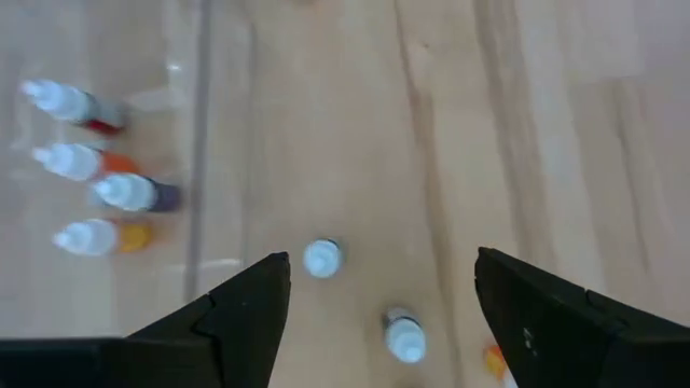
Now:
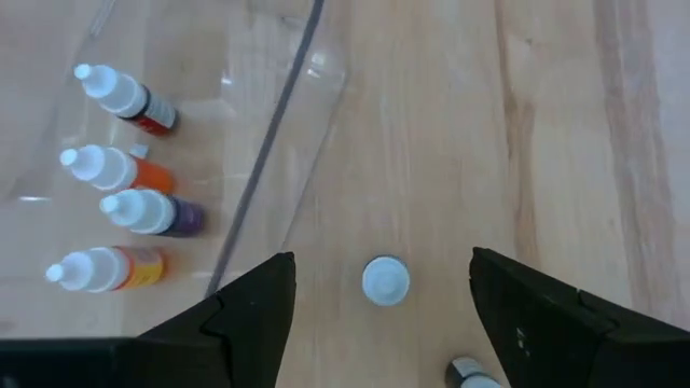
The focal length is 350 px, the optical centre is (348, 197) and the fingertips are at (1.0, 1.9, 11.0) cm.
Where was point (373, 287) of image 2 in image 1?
[313, 264]
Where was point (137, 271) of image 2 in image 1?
[127, 238]
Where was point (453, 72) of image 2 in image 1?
[365, 75]
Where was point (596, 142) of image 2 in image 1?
[483, 124]
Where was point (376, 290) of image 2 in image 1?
[315, 265]
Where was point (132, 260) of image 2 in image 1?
[122, 229]
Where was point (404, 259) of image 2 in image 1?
[337, 238]
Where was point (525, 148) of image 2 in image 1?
[429, 133]
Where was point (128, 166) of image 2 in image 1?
[97, 158]
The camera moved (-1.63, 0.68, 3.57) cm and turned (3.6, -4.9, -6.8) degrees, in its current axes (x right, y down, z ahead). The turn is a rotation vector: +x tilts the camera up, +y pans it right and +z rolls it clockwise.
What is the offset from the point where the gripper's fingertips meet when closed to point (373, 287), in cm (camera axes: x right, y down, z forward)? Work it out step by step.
Match in image 1: (313, 264)
Lens distortion: small
Without the rotation = (313, 264) rotated by (-3.6, 4.9, 6.8) degrees = (334, 284)
Disparity in x = 334 - 373 = -39 px
Pixels from centre = 334 - 348 = -14 px
Depth = (focal length × move right - pixels from centre × move ahead) / disparity = (350 × (-1.63) - (-14) × 3.57) / (-39) = (-570.5 - (-49.98)) / (-39) = -520.52 / (-39) = 13.3 cm
Right of the camera = (x - centre x) × depth / focal length = (373 - 348) × 13.3 / 350 = 0.9 cm
Down from the camera = (y - centre y) × depth / focal length = (287 - 197) × 13.3 / 350 = 3.4 cm
From the fingertips = (right, down, depth) - fingertips = (0.9, 3.4, 13.3) - (1.0, 1.9, 11.0) = (-0.1, 1.5, 2.3) cm
If I closed now, would that point be between the fingertips? no
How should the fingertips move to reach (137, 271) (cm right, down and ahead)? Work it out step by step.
Match in image 1: (127, 238)
Lens distortion: too large to triangulate
Estimated depth ≈ 14.6 cm
Right of the camera = (x - centre x) × depth / focal length = (137 - 348) × 14.6 / 350 = -8.8 cm
Down from the camera = (y - centre y) × depth / focal length = (271 - 197) × 14.6 / 350 = 3.1 cm
From the fingertips = (right, down, depth) - fingertips = (-8.8, 3.1, 14.6) - (1.0, 1.9, 11.0) = (-9.8, 1.2, 3.6) cm
If I closed now, would that point be between the fingertips? no
